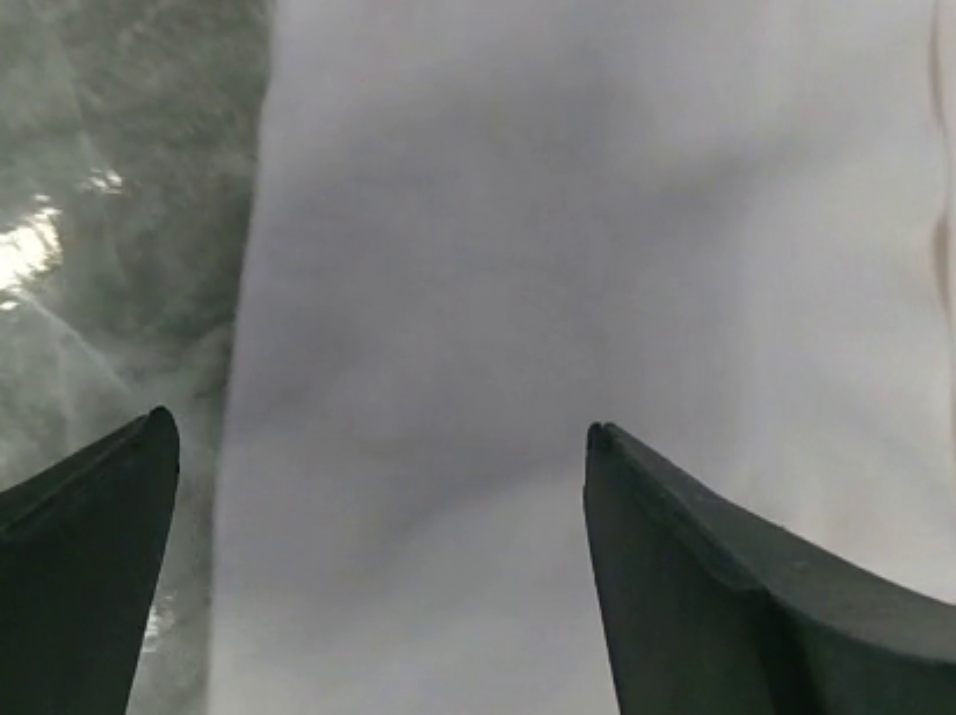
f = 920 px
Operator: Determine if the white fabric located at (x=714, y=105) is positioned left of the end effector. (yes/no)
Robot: no
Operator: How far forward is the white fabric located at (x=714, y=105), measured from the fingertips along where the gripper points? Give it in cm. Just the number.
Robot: 6.5
